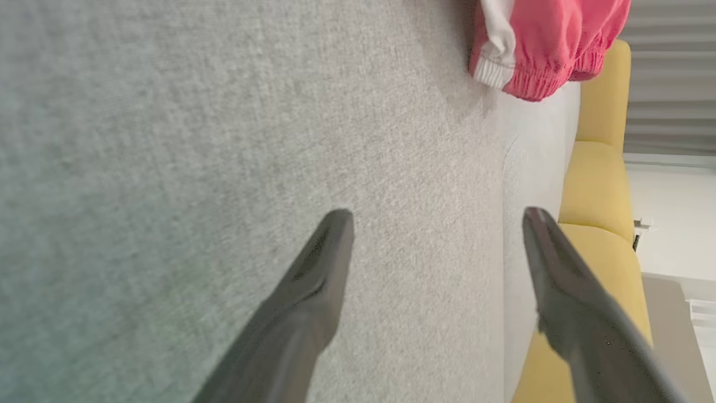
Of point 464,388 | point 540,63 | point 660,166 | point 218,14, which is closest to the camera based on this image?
point 218,14

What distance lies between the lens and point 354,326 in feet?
0.500

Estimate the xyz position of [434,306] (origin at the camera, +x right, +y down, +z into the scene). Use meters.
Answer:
(0.038, 0.052, 0.213)

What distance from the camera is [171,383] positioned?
0.324ft

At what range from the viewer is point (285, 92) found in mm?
115

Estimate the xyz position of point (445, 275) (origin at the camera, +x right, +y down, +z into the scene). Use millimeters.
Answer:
(46, 39, 224)

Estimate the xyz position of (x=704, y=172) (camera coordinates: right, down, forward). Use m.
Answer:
(2.492, -0.206, 2.718)

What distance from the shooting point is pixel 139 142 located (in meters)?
0.087

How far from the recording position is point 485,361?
0.319 m

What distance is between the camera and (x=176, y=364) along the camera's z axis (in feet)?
0.325

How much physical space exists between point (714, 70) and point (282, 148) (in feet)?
12.734

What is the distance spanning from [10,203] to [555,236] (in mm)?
96

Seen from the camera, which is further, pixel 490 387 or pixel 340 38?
pixel 490 387

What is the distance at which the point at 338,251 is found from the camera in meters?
0.095

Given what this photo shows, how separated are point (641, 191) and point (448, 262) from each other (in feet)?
9.620

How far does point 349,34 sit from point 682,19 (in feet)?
12.324

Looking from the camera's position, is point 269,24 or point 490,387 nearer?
point 269,24

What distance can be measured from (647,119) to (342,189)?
3841 mm

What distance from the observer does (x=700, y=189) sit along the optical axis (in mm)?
2454

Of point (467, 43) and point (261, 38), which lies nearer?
point (261, 38)

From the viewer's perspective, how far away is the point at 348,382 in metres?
0.153

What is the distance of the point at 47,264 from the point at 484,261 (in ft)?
0.863

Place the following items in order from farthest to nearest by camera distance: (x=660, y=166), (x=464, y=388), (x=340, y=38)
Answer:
1. (x=660, y=166)
2. (x=464, y=388)
3. (x=340, y=38)
